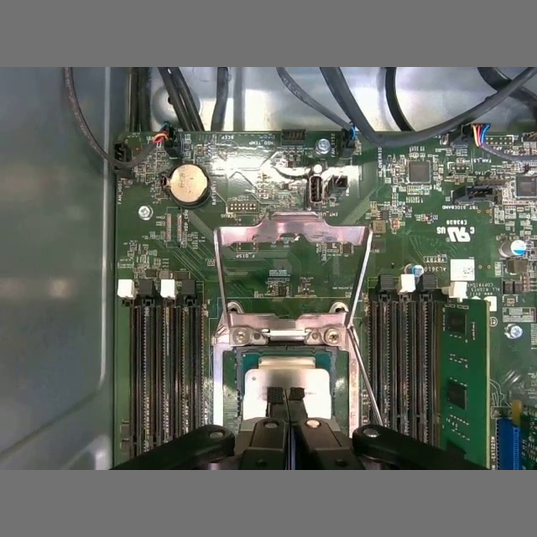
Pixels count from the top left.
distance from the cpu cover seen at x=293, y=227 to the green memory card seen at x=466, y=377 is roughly 107 mm
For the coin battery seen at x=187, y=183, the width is 23 mm.
